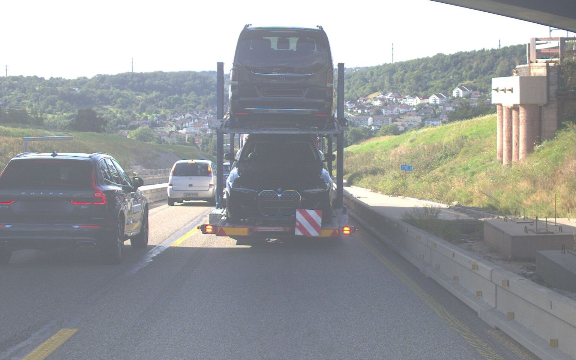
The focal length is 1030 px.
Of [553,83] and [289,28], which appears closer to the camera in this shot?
[289,28]

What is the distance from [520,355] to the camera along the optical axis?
8088mm

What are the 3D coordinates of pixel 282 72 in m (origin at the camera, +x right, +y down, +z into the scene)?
(-0.06, -1.73, 17.23)

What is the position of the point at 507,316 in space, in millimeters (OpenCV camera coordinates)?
(2002, 1252, 9285)

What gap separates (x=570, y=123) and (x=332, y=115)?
97.7 feet

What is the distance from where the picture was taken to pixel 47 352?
8083 millimetres

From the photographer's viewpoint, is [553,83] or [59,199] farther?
[553,83]

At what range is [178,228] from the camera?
22.9 metres

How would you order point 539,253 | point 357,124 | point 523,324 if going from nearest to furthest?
point 523,324 → point 357,124 → point 539,253

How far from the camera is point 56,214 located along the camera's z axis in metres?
13.5

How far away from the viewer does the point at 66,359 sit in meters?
7.90

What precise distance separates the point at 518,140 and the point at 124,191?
120 ft

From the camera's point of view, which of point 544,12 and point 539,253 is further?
point 539,253

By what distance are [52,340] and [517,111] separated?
42.1m

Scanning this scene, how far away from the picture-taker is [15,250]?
549 inches

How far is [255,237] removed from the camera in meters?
16.8

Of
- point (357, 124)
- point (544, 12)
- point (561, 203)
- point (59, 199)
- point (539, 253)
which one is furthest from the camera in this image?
point (561, 203)

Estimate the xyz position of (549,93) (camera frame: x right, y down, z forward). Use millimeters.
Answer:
(11528, -3606, 44951)

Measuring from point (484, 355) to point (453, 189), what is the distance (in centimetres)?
3515

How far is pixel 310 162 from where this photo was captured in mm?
17342

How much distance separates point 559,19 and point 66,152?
10340 millimetres

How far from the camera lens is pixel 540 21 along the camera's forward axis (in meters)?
21.2

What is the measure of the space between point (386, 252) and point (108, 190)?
5.25 meters
